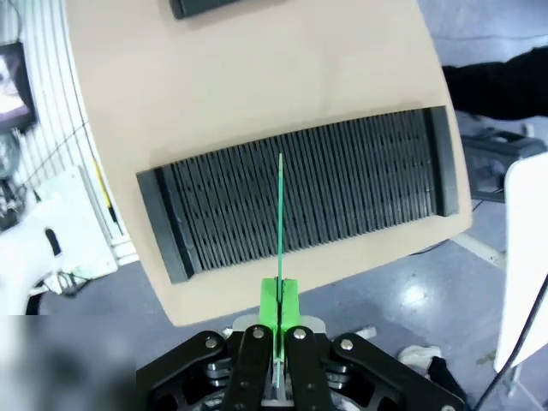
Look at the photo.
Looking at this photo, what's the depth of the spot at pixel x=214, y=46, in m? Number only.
0.416
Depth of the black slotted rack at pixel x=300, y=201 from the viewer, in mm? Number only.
457
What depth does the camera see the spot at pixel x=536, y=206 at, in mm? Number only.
508
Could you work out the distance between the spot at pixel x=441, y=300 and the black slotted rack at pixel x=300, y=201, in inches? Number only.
61.3
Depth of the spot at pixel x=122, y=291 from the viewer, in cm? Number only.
147.0
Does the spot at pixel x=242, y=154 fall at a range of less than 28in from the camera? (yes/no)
yes
